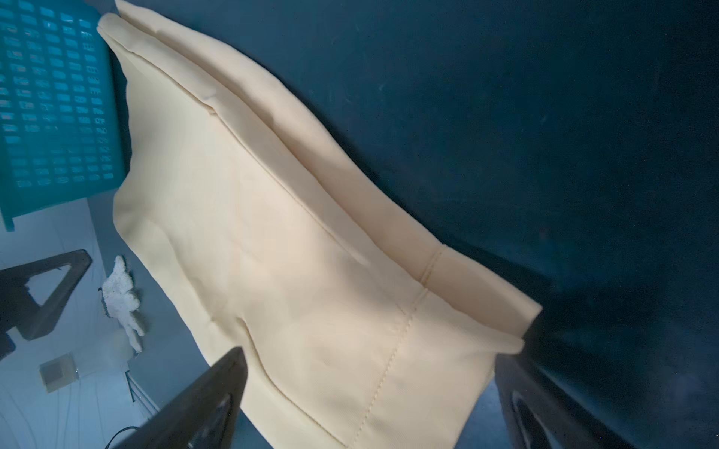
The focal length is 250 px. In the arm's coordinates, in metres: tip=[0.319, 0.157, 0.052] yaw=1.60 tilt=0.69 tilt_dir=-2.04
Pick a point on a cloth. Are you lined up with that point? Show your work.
Cloth: pixel (272, 213)
Going straight down, the gripper lands at: (398, 329)
Offset right in the image ≈ -0.082 m
Offset up in the image ≈ 0.043 m
Image right, in the arm's axes = (cos(yaw), sin(yaw)) = (cos(1.60), sin(1.60)) = (-0.029, 1.000)
Image up, in the arm's axes = (-sin(yaw), cos(yaw)) = (-1.000, -0.029)
Move = offset right * image right + offset up * image up = -0.082 * (-0.029, 1.000) + 0.043 * (-1.000, -0.029) = (-0.041, -0.083) m
Goal = tip + move = (0.319, 0.157) + (-0.041, -0.083) = (0.278, 0.074) m
Length of the move = sqrt((-0.041)^2 + (-0.083)^2) = 0.093 m
Lined up (within 0.02 m)? 0.093 >= 0.02, so no
